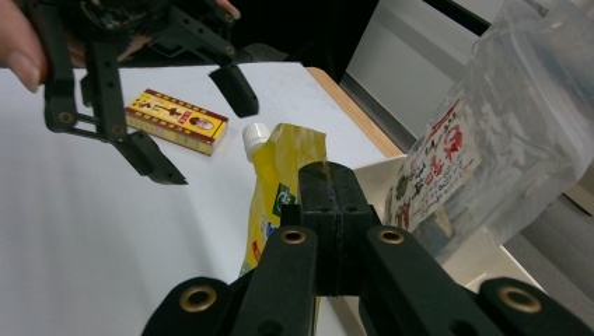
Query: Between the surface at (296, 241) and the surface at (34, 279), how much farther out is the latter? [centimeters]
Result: 18.0 centimeters.
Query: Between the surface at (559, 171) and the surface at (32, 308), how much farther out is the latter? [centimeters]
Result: 11.4 centimeters.
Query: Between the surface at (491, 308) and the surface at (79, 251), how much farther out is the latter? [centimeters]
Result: 22.0 centimeters.
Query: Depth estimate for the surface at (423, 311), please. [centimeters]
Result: 5.0 centimeters.
